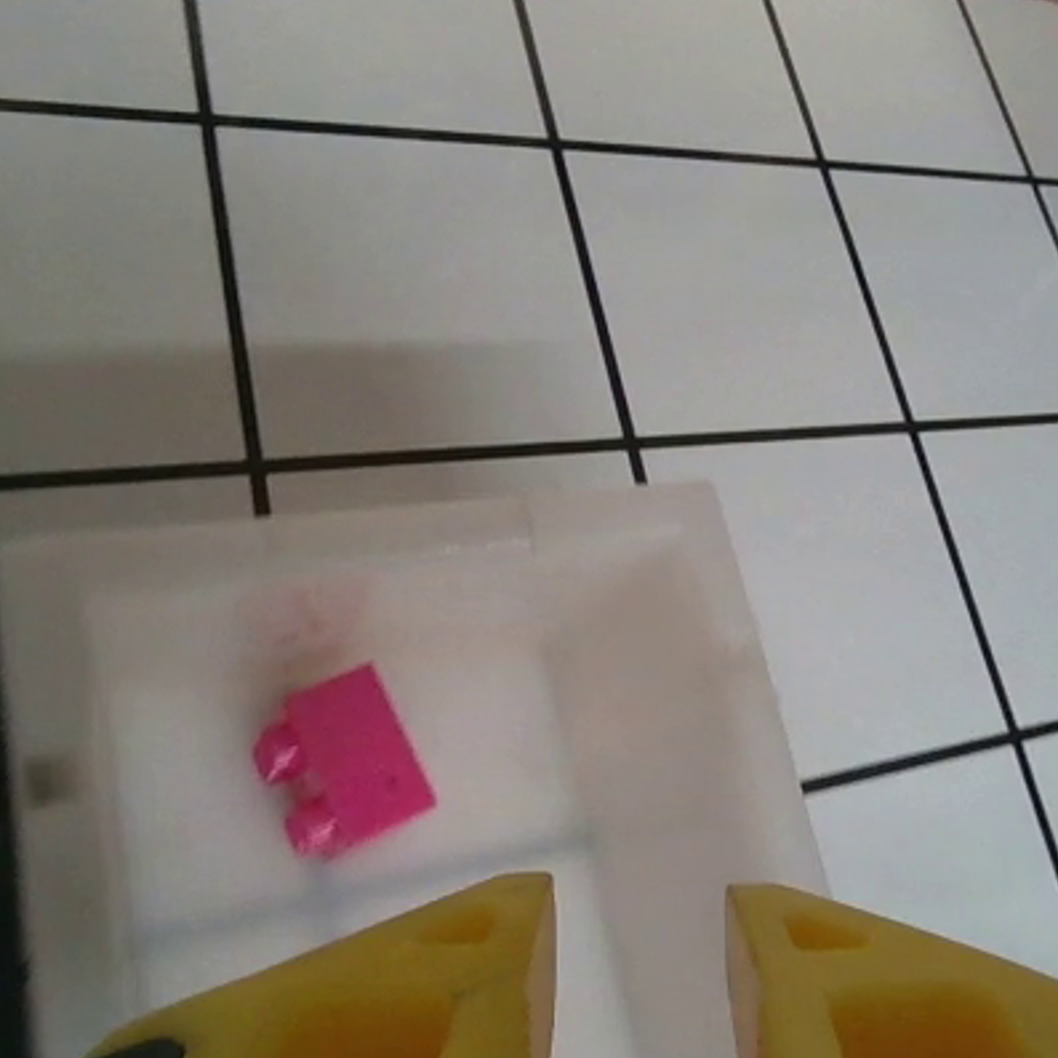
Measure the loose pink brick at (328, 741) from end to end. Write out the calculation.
True size ≈ 3.2 cm
Endpoints: (304, 687), (372, 841)
Size in pixels = √((372 - 304)² + (841 - 687)²) = 168 px
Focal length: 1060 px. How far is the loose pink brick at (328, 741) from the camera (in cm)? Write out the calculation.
Depth = focal length × true size / size in pixels = 1060 × 3.2 / 168 = 20.2 cm
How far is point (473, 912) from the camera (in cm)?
8.2
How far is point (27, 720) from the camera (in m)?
0.14
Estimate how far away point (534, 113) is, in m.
0.32
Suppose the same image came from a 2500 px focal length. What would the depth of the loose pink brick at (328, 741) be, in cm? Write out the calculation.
Depth = focal length × true size / size in pixels = 2500 × 3.2 / 168 = 47.6 cm
